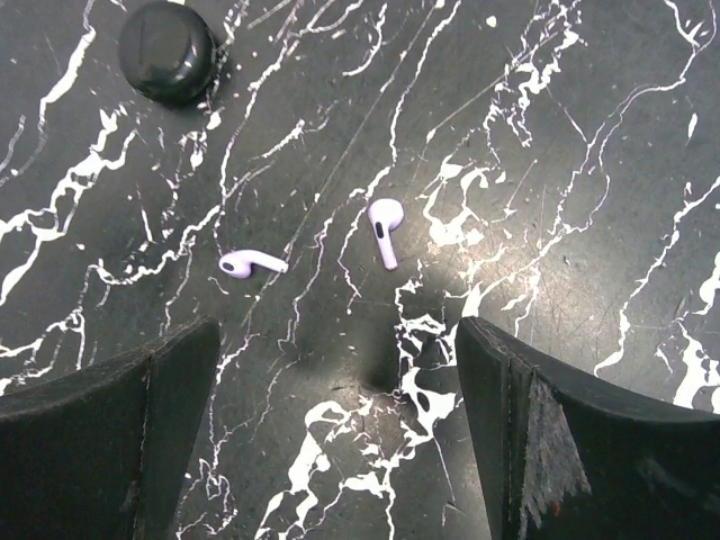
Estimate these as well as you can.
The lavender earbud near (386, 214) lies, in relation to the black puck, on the right side of it in the image.
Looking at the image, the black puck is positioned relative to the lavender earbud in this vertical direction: up.
